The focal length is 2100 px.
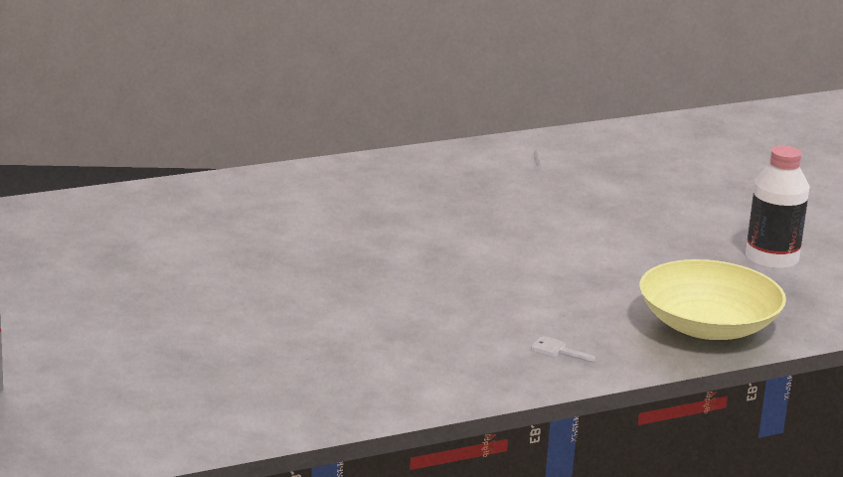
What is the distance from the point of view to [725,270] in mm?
2028

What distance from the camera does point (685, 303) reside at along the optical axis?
201.3cm

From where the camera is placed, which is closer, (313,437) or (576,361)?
(313,437)

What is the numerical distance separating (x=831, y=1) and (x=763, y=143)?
2.110 meters

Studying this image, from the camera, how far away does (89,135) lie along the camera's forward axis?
14.542 feet

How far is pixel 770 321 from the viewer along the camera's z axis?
6.355ft

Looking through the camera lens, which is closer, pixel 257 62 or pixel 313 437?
pixel 313 437

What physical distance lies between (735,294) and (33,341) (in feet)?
2.180

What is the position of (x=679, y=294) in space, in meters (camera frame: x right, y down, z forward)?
(0.248, 0.054, 2.017)

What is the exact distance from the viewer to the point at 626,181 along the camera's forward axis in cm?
228.8

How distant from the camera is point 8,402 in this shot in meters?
1.783

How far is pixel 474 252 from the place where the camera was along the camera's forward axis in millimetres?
2102

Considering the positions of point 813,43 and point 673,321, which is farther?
point 813,43

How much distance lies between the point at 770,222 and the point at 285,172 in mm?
526

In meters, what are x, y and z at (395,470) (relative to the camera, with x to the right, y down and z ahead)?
(-0.018, 0.155, 1.403)

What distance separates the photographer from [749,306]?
2003 millimetres

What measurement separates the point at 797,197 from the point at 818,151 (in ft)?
1.093
